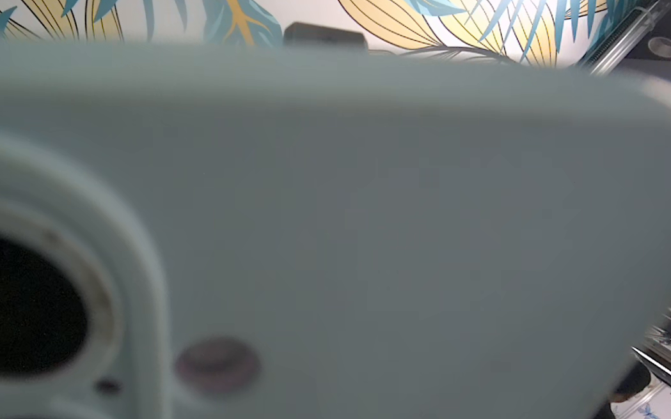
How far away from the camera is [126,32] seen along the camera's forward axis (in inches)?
22.88

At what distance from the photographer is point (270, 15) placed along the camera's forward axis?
2.140ft

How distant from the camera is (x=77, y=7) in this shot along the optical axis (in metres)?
0.55

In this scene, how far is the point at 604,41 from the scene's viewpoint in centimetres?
89.9

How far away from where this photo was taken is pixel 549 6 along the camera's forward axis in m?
0.83
